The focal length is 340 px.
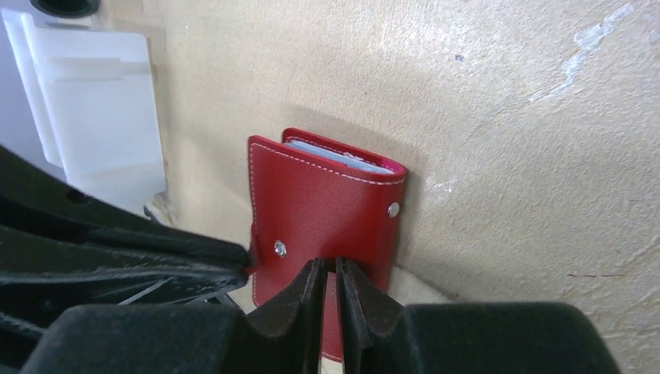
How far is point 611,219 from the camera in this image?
9.6 centimetres

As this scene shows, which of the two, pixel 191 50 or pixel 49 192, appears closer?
pixel 49 192

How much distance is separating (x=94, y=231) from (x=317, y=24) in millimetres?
135

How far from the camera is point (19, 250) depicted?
0.12 m

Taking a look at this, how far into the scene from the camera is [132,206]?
326 mm

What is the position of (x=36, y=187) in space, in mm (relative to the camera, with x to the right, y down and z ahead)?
(-124, -1, 138)

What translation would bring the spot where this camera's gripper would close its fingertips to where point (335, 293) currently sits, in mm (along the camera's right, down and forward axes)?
(2, 11, 9)

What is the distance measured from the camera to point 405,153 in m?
0.14

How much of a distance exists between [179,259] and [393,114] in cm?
11.6

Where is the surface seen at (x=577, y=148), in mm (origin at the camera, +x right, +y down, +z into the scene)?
(70, -12, 97)

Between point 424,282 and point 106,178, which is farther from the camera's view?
point 106,178

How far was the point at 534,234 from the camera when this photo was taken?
111mm

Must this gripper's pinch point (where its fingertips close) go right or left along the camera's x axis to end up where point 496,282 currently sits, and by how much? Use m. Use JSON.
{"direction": "right", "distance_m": 0.062}

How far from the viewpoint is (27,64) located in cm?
30.5

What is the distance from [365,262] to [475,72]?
0.280ft

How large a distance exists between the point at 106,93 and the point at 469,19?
0.923ft

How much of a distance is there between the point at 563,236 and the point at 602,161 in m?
0.03

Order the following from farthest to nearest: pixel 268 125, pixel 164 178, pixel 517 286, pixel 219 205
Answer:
pixel 164 178, pixel 219 205, pixel 268 125, pixel 517 286

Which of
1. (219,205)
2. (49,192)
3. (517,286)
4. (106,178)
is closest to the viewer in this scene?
(517,286)

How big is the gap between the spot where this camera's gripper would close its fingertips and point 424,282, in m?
0.04

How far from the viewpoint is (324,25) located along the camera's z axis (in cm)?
15.2

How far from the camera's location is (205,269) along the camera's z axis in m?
0.16

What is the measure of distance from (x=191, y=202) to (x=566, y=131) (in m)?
0.29

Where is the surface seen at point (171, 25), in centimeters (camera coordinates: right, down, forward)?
(-12.5, -12.6, 25.4)

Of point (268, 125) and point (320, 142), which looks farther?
point (268, 125)

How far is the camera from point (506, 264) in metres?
0.12

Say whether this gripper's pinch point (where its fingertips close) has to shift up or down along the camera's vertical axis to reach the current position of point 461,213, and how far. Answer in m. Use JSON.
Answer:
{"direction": "up", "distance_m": 0.028}
